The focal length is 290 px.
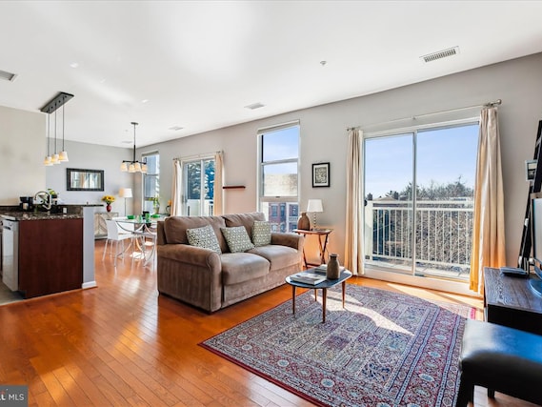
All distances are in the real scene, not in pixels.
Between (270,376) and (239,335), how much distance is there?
62 cm

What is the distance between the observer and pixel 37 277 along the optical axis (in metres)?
3.31

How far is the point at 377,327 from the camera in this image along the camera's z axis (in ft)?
8.65

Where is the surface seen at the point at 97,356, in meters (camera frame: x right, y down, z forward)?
(-1.29, 1.13, 2.10)

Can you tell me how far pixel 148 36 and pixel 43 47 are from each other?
1.18m

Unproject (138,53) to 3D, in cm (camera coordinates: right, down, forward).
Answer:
(-145, -163, 309)

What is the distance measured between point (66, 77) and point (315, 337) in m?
4.34

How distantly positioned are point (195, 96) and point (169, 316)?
3225 millimetres

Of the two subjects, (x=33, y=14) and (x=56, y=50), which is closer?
(x=33, y=14)

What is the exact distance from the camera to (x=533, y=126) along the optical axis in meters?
3.21

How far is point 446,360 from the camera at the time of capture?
209cm

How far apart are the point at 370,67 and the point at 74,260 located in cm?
438

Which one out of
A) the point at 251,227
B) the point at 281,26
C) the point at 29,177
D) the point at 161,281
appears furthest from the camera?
the point at 29,177

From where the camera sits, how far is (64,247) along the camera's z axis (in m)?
3.50

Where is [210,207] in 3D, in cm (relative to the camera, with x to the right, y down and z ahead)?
(-147, 9, 695)

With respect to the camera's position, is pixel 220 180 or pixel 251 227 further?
pixel 220 180

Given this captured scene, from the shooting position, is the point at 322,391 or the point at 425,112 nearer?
the point at 322,391

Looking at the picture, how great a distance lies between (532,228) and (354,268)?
2.35 meters

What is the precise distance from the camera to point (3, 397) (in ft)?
5.45

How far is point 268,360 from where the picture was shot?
2080 millimetres

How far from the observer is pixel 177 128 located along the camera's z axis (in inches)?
252

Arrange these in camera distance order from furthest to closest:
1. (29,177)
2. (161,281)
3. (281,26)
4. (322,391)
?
1. (29,177)
2. (161,281)
3. (281,26)
4. (322,391)

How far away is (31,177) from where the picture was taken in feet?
16.6
